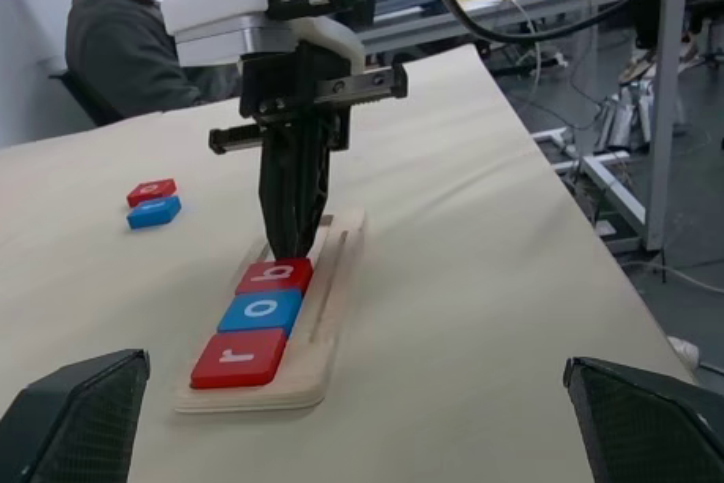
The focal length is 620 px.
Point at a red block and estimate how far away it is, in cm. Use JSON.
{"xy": [238, 360], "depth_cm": 21.6}
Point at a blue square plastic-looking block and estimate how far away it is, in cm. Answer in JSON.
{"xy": [273, 308], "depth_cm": 24.1}
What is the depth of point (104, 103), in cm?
91.0
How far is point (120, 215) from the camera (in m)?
0.437
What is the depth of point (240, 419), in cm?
20.4
